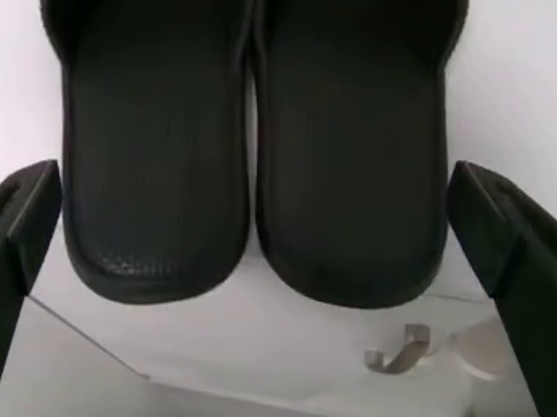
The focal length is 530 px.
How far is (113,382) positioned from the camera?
0.842 metres

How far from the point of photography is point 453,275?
0.224 m

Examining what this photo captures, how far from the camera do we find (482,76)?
275 millimetres

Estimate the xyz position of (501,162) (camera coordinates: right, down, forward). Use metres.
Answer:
(0.103, -0.021, 0.257)

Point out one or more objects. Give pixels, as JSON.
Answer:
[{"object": "black slippers", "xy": [321, 93]}]

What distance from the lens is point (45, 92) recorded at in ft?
0.845

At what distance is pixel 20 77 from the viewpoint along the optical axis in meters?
0.261

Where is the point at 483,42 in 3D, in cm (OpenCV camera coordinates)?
(10.5, -8.6, 28.1)

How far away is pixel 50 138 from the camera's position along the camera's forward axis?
0.245 metres

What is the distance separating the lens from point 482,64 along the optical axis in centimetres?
27.7

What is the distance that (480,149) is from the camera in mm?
259
